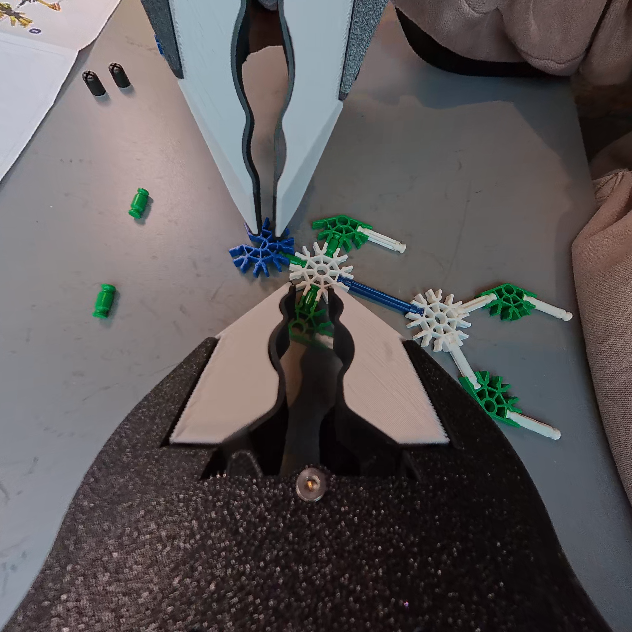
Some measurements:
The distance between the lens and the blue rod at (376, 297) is 16cm.
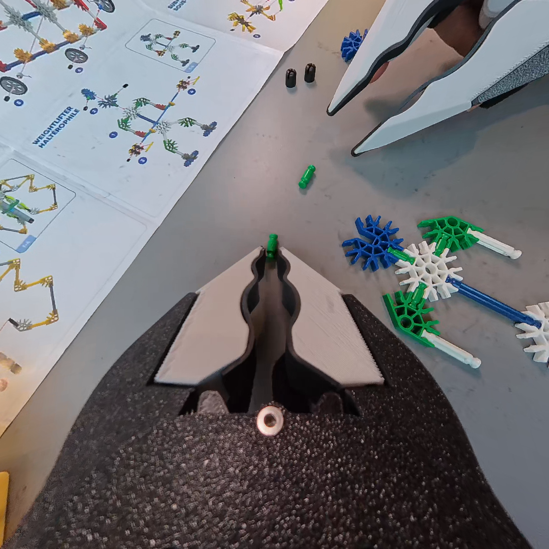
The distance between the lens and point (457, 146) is 17cm.
